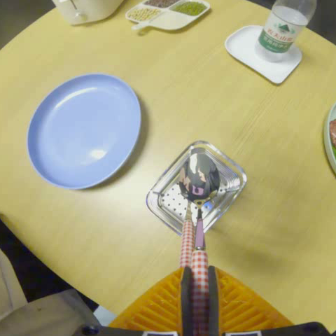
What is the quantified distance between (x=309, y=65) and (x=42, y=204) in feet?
1.984

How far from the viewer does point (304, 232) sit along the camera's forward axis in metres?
0.310

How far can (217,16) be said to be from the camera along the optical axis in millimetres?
406

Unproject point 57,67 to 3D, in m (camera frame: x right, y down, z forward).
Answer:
(-0.251, -0.254, 0.416)

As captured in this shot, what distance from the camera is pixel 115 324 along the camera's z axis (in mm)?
74

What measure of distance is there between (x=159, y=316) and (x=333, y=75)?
541 mm

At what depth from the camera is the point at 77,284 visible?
0.331m

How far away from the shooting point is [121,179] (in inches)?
14.02

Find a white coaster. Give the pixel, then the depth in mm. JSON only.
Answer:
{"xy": [263, 54], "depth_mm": 360}

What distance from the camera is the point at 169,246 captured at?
1.081ft

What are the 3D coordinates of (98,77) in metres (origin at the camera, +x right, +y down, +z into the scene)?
(-0.125, -0.180, 0.359)

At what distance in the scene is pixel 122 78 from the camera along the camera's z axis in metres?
0.392

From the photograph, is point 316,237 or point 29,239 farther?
point 29,239

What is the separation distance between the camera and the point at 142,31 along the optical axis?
1.352 ft

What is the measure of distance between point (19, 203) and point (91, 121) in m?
0.226

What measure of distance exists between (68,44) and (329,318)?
2.890 feet

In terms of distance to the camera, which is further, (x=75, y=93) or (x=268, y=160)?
(x=75, y=93)
